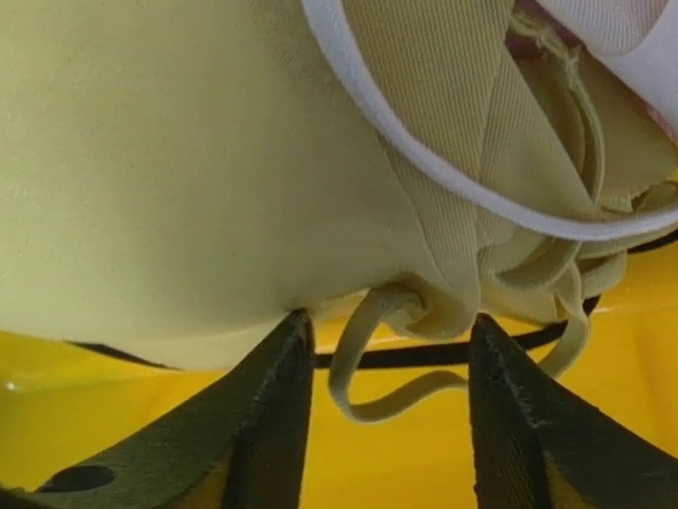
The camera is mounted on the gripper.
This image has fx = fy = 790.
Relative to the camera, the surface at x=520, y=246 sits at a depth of twelve centimetres.
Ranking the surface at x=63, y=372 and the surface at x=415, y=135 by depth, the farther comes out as the surface at x=63, y=372.
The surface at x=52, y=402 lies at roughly twenty-two centimetres from the camera.
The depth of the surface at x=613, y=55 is nine centimetres.
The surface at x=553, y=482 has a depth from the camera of eight centimetres.
